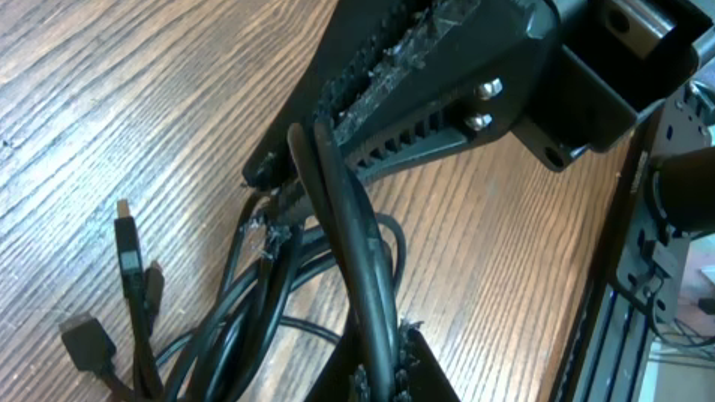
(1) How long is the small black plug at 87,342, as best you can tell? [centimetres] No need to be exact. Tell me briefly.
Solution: Tip to tip, the small black plug at 87,342 measures about 3 cm.
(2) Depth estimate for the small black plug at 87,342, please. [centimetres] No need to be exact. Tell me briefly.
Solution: The small black plug at 87,342 is at a depth of 21 cm.
